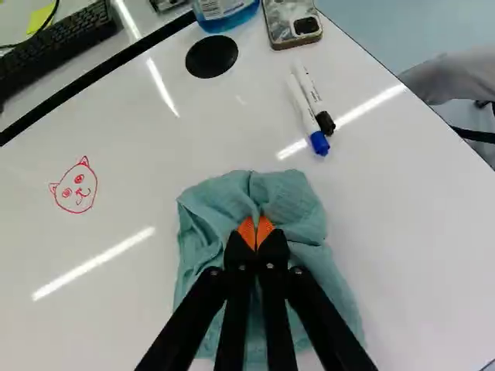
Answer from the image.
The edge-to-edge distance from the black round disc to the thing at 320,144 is 0.101 metres.
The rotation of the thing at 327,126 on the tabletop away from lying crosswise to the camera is 74°.
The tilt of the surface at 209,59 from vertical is 89°.
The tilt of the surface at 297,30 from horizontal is 1°.
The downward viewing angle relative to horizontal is 70°.
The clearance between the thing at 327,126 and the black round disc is 0.096 metres.
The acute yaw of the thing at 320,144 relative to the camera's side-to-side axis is 73°.
